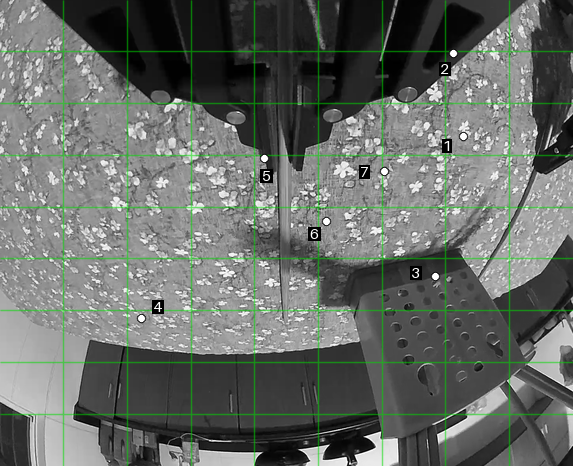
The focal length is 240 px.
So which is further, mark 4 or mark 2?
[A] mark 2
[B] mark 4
B
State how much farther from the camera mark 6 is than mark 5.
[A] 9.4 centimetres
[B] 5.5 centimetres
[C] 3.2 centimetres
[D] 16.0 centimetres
B
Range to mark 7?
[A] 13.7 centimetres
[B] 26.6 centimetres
A
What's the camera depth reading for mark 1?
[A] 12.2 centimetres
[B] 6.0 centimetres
A
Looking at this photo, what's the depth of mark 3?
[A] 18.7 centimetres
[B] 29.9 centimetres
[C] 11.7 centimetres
A
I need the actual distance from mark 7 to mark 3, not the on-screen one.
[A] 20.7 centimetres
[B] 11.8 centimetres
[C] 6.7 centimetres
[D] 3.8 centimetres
B
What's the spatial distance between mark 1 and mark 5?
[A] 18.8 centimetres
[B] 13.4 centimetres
B
